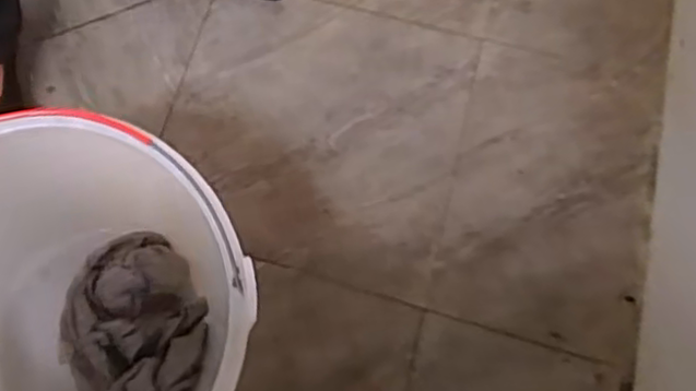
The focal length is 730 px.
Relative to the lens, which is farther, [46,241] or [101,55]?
[101,55]

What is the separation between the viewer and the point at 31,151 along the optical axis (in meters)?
0.699

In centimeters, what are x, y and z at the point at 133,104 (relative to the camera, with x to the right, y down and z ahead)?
(-23.6, -9.9, 77.2)

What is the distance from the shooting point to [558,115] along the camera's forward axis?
0.817m

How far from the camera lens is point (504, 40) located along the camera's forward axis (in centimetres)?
84.6

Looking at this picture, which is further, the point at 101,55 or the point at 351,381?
the point at 101,55

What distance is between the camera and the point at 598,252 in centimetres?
76.6

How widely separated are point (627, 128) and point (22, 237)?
62.8 centimetres

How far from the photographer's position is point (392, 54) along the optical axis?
79.8 cm

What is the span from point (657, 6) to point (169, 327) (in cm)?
63.2

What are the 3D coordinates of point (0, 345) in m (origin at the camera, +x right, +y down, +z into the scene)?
(-0.334, 0.145, 0.682)

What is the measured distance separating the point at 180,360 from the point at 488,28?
50.1cm

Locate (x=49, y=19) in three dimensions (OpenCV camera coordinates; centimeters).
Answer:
(-34.7, -20.4, 79.3)

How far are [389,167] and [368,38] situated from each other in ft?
0.502

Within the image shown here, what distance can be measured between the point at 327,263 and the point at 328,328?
2.43 inches

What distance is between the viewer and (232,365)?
1.647 feet

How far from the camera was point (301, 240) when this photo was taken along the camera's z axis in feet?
2.459

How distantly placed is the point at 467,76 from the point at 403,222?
18.7 cm

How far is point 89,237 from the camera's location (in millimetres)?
723

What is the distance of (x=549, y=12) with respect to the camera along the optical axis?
2.793 ft
